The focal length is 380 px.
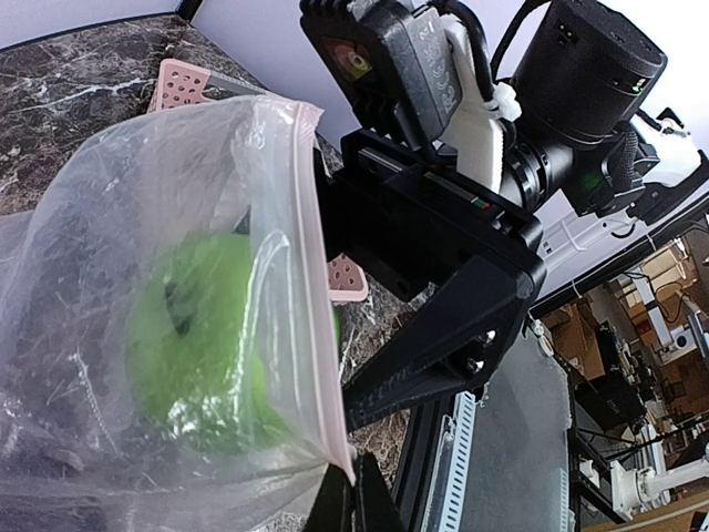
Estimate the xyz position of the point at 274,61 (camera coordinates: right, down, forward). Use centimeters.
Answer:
(-13.5, -39.5, 64.7)

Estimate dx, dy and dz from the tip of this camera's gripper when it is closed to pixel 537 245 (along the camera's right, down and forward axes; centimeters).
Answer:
(6.6, -6.2, 3.1)

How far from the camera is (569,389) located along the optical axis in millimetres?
852

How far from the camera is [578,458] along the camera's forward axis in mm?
700

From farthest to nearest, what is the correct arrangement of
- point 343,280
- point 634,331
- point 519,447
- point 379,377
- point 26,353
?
point 634,331 > point 519,447 > point 343,280 > point 26,353 > point 379,377

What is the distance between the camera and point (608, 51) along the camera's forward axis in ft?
0.348

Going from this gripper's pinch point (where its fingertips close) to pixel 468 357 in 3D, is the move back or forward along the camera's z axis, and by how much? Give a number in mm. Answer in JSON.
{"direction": "forward", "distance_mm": 44}

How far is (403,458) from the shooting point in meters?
0.399

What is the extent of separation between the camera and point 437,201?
13.3cm

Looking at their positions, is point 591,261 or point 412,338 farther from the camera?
point 591,261

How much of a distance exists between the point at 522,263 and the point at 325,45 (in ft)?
0.286

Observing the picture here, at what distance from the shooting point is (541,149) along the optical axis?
0.544 feet

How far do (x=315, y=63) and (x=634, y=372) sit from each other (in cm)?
404.4

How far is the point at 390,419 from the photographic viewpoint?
417 mm

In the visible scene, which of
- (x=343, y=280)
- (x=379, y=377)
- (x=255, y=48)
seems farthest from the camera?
(x=255, y=48)

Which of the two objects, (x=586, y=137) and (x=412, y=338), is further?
(x=586, y=137)

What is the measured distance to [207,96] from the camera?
0.426m

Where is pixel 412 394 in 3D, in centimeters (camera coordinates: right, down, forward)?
(2.5, 4.6, 13.2)

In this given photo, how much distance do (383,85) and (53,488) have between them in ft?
0.921

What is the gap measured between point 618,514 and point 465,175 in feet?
3.540

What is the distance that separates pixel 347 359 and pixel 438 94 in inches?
14.35

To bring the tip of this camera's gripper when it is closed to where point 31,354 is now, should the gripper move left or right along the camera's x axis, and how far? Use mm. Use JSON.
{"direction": "left", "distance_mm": 217}

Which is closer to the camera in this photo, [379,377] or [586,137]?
[379,377]

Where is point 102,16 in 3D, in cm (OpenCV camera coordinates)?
(-39.4, -40.9, 43.5)

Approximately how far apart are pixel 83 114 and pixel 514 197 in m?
0.444

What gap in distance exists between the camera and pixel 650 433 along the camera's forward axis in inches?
117.11

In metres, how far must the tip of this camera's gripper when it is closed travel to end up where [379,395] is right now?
0.027
